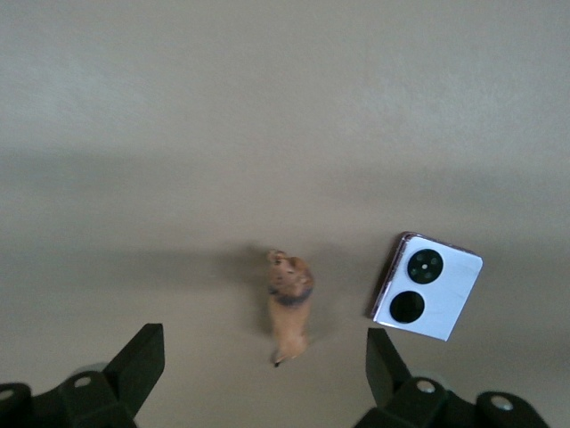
(1) sideways move needed to align with the lion statue at (289, 308)? [centimetres]
Solution: 1.2 to the right
(2) From the fingertips, how far forward (along the gripper axis) is the lavender phone at (428, 288)? [centimetres] Just the number.
Solution: 13.1
(3) Along the gripper's forward direction, how far do the fingertips have left to the lion statue at (289, 308)? [centimetres] Just the number.
Solution: 7.9
